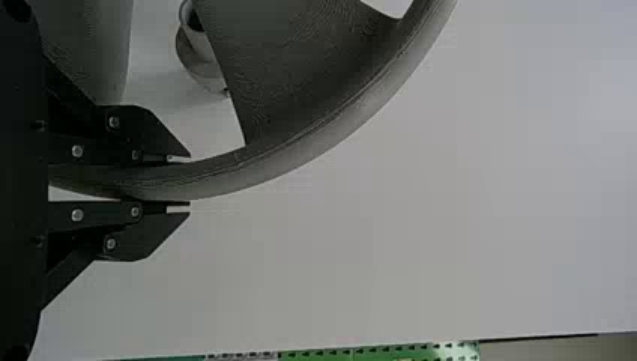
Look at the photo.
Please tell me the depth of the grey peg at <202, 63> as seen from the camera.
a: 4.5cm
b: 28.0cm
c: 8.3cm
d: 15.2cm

b

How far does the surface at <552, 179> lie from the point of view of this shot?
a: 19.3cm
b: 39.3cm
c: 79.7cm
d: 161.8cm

b

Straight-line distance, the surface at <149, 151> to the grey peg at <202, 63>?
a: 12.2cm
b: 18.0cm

b

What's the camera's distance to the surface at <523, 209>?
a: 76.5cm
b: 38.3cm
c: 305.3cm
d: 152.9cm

b

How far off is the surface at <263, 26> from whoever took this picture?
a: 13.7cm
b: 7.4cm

a

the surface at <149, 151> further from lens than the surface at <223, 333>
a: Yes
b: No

b

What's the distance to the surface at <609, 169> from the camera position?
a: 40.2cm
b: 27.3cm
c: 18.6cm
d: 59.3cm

a

